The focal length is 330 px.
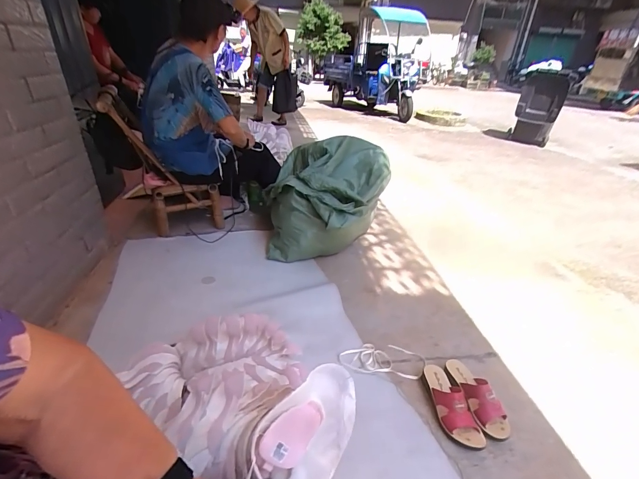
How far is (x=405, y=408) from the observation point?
856 millimetres

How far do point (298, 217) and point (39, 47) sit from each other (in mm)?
924

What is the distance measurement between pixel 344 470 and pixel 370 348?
359 millimetres

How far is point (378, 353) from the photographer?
101.3 centimetres

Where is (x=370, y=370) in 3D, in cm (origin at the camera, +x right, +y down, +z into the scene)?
(15.0, 38.3, 95.5)

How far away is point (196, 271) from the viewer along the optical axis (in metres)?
1.328

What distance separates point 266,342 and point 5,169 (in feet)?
2.597

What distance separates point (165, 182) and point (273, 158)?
1.693 ft

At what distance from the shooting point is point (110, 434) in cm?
26.3

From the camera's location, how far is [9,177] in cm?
83.8

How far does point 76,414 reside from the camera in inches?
10.21

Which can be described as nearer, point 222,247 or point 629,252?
point 222,247

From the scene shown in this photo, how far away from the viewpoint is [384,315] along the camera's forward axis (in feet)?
3.795

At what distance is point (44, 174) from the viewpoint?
956 millimetres

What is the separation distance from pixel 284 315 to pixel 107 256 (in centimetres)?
72.4

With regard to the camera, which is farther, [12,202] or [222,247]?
[222,247]

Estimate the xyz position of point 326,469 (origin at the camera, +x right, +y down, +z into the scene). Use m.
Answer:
(0.010, 0.368, 0.524)

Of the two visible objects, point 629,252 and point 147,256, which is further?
point 629,252

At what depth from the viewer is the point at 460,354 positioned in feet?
3.447

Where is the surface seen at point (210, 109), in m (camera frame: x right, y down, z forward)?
(-0.411, -0.491, 1.235)

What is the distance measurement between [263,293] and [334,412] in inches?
28.82

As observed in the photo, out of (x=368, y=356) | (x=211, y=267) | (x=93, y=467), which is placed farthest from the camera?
(x=211, y=267)

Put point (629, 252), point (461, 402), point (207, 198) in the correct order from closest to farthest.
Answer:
point (461, 402)
point (207, 198)
point (629, 252)
